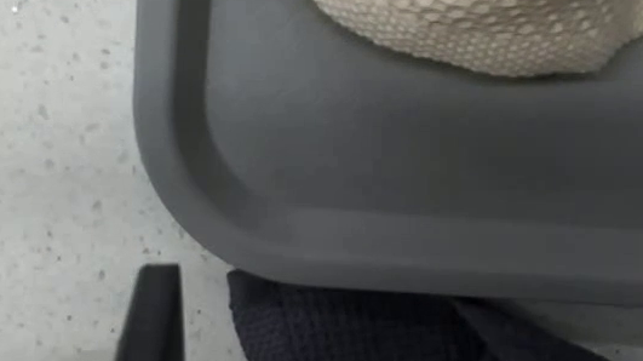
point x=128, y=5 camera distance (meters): 0.260
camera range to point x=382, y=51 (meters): 0.270
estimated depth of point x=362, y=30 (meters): 0.241
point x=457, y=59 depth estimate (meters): 0.242
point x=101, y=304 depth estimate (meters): 0.292
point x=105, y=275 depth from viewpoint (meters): 0.288
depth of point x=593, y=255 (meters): 0.293
